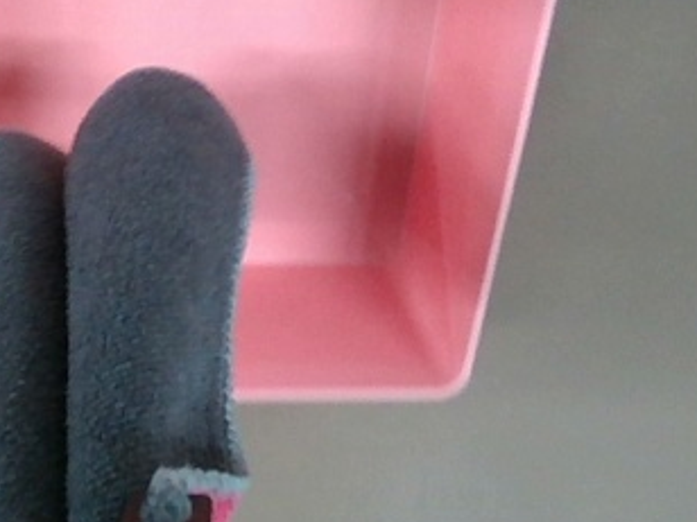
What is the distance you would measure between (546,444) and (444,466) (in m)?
0.067

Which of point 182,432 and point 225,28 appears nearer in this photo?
point 182,432

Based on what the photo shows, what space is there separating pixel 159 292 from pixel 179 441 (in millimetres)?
29

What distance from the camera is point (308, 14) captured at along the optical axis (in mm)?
410

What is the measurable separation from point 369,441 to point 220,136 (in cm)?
40.2

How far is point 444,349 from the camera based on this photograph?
0.430m

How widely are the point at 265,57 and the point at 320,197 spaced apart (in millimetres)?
83

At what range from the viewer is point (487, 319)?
1.732 ft

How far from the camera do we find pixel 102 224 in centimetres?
17.7

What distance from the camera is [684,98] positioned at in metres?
0.470

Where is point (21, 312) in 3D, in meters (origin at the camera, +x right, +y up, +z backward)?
(-0.069, -0.011, -0.178)

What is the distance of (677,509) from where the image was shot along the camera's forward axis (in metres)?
0.649

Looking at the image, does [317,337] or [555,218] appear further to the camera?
[555,218]

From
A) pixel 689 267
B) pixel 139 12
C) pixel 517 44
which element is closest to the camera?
pixel 517 44

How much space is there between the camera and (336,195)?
0.465 metres

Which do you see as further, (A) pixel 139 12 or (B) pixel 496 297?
(B) pixel 496 297

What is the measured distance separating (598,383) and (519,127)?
0.269 meters

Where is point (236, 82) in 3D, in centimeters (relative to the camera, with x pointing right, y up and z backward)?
(-5.5, 8.7, -42.1)

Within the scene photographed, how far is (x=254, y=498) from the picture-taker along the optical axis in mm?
577

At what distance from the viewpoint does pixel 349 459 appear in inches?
22.48

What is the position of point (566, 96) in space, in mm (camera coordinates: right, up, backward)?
(109, 84, -457)

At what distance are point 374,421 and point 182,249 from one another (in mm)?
398

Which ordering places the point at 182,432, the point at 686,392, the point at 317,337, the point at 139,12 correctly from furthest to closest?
the point at 686,392
the point at 317,337
the point at 139,12
the point at 182,432
